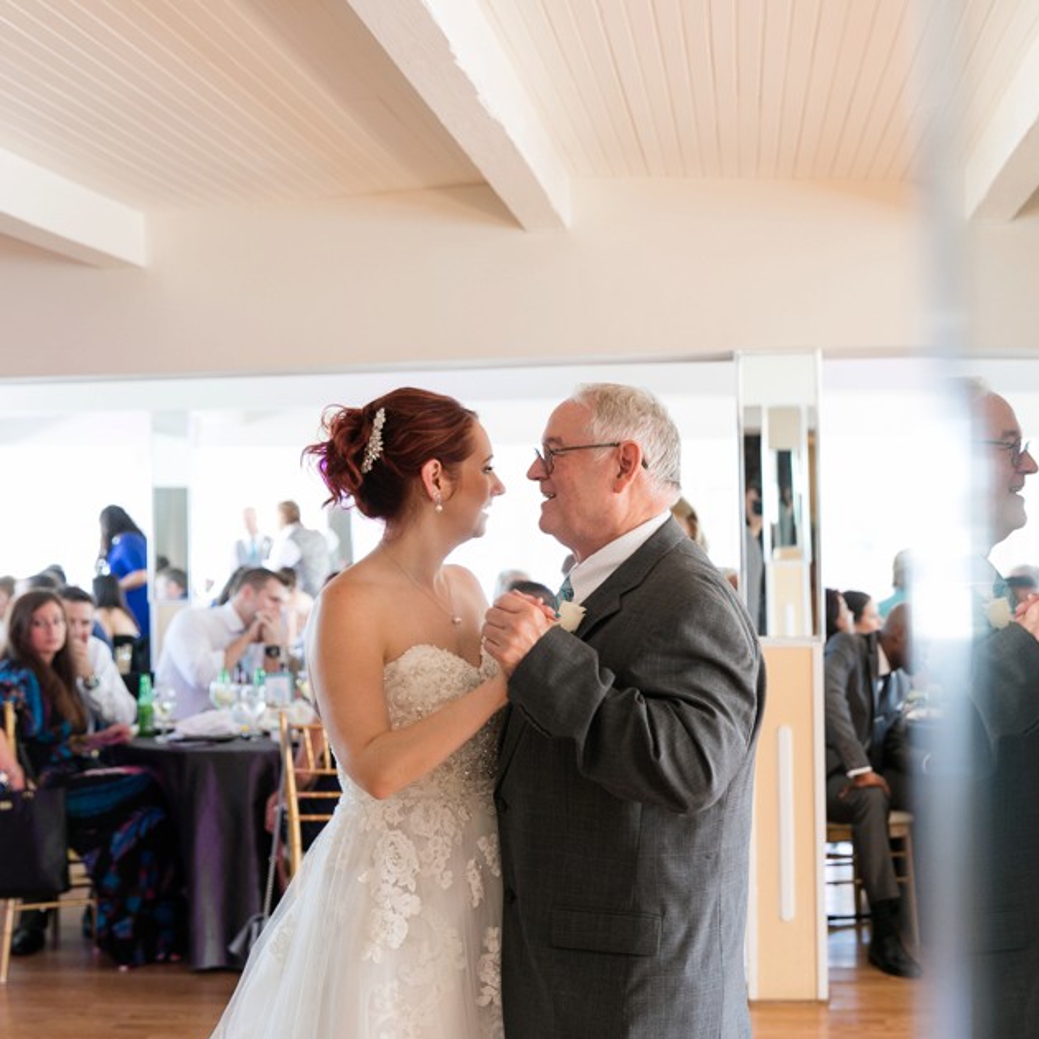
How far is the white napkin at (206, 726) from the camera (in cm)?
550.4
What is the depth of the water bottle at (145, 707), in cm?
574.6
